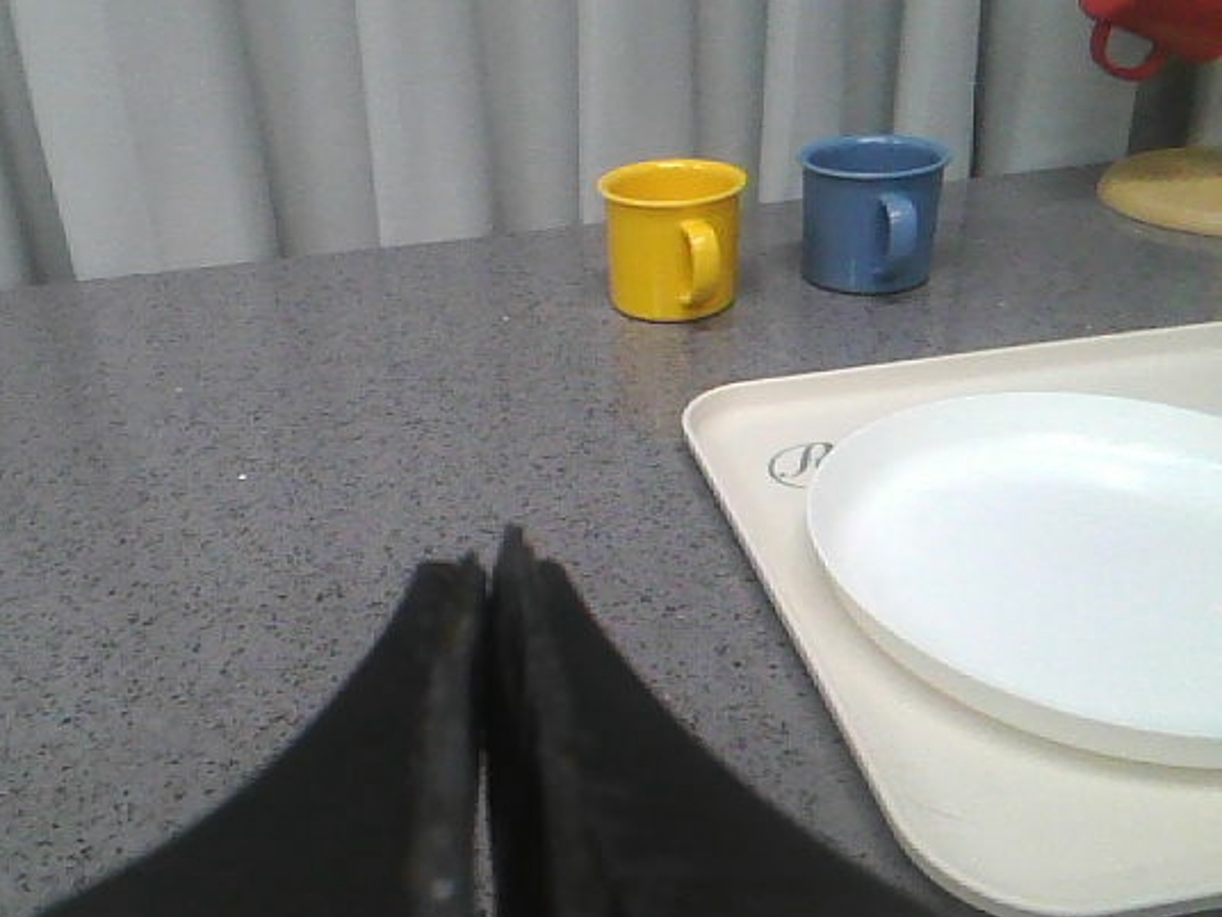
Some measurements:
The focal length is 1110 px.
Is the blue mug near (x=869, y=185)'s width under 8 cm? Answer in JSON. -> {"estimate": true}
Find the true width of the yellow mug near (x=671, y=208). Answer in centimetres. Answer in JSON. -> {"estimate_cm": 7}
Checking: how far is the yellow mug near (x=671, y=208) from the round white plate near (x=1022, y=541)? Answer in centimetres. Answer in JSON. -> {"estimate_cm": 24}
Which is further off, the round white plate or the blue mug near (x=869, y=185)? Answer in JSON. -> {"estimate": "blue mug"}
